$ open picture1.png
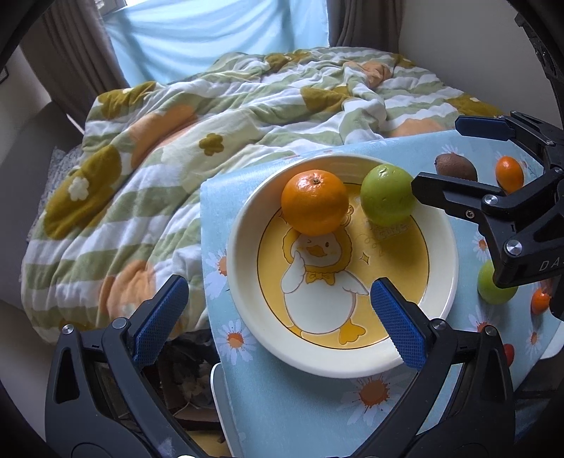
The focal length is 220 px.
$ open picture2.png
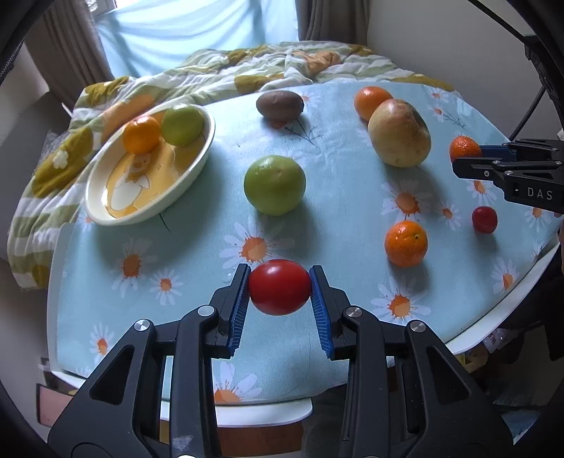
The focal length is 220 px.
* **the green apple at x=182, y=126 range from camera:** 8.7 inches
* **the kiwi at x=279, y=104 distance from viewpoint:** 9.6 inches
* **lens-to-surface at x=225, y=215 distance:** 7.9 inches
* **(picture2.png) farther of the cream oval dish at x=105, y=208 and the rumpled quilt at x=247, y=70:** the rumpled quilt
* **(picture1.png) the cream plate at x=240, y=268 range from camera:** 6.6 inches
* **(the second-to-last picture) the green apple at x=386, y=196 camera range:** 6.3 inches
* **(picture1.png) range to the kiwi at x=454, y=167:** 7.5 inches
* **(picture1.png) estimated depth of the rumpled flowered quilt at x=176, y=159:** 19.6 inches
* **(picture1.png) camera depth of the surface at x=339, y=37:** 38.5 inches
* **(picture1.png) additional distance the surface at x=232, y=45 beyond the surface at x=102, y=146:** 17.0 inches
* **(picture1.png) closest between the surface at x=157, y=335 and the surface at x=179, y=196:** the surface at x=157, y=335
